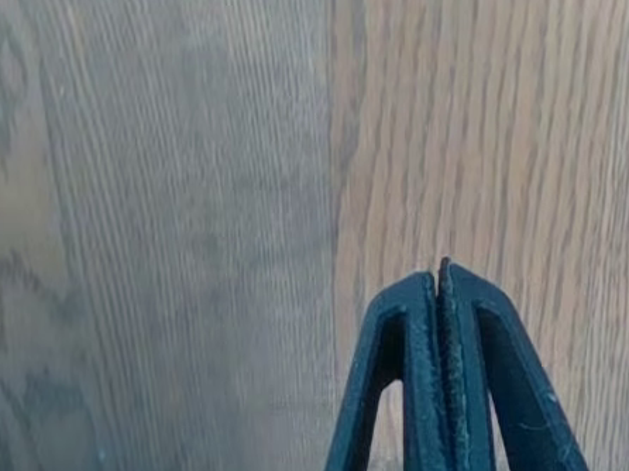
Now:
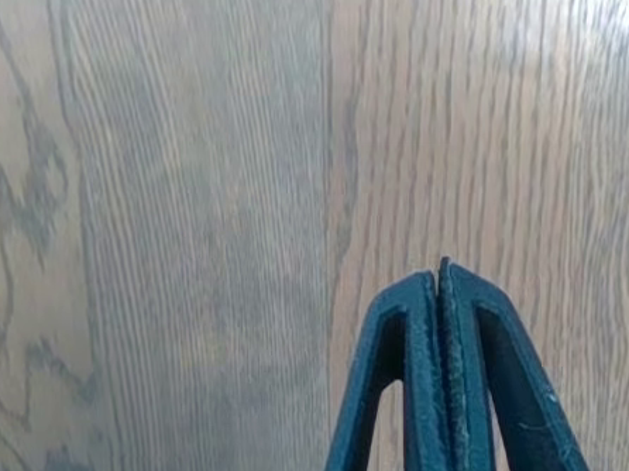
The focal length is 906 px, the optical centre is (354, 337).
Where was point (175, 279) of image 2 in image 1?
[158, 186]
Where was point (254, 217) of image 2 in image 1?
[246, 115]
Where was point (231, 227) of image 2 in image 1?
[220, 126]
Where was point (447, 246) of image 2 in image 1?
[471, 151]
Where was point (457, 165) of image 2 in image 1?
[486, 54]
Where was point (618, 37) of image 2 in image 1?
out of view
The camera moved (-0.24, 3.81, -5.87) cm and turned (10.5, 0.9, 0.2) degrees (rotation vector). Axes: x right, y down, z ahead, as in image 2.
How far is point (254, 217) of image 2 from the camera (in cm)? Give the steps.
Match in image 1: (246, 115)
Lens distortion: small
Without the rotation = (246, 115) rotated by (-10.5, -0.9, -0.2) degrees = (234, 285)
Shift in y = 285 - 217 = 68 px
Pixels from centre = 285 - 337 = -52 px
Depth = (focal length · move down - pixels from centre · move ahead) / shift = (906 · 3.81 - (-52) · (-5.87)) / 68 = (3451.86 - 305.24) / 68 = 3146.62 / 68 = 46.3 cm
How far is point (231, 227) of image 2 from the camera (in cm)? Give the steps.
Match in image 1: (220, 126)
Lens distortion: small
Without the rotation = (220, 126) rotated by (-10.5, -0.9, -0.2) degrees = (208, 296)
Shift in y = 296 - 227 = 69 px
Pixels from centre = 296 - 337 = -41 px
Depth = (focal length · move down - pixels from centre · move ahead) / shift = (906 · 3.81 - (-41) · (-5.87)) / 69 = (3451.86 - 240.67) / 69 = 3211.19 / 69 = 46.5 cm
